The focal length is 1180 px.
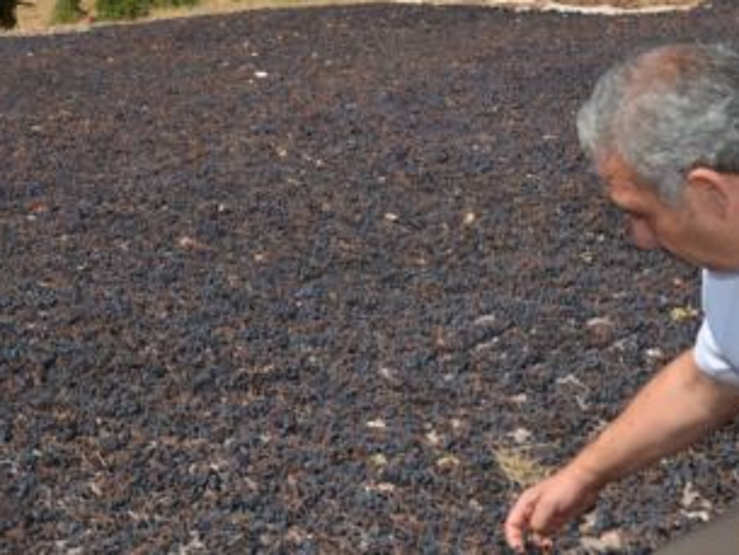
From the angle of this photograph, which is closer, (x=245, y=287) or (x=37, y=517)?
(x=37, y=517)

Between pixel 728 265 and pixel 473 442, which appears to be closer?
pixel 728 265

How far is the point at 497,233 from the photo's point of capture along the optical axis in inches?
267

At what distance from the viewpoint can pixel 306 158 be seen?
819 centimetres

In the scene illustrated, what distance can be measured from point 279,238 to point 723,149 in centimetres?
448

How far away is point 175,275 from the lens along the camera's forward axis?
247 inches

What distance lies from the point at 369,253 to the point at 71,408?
7.29 feet

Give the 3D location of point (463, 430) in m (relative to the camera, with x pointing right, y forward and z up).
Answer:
(0.38, 4.68, -0.61)

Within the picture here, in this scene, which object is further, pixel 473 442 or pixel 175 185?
pixel 175 185

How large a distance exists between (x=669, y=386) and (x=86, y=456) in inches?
91.3

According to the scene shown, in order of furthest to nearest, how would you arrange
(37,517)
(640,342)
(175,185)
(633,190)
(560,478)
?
(175,185) → (640,342) → (37,517) → (560,478) → (633,190)

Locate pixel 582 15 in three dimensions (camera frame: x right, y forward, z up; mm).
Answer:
(2507, 13958, 3065)

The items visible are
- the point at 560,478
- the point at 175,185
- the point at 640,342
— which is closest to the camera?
the point at 560,478

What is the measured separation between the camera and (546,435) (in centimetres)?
465

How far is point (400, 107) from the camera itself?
30.5ft

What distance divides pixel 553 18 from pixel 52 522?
36.2ft

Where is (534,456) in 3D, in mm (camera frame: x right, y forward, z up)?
(636, 4493, -692)

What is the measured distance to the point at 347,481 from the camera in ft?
14.0

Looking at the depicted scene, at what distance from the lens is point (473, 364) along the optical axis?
523 centimetres

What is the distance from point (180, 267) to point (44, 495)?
2.35 meters

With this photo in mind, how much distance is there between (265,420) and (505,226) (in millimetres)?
2632

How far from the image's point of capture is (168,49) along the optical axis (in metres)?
12.6

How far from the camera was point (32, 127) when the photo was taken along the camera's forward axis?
942 centimetres
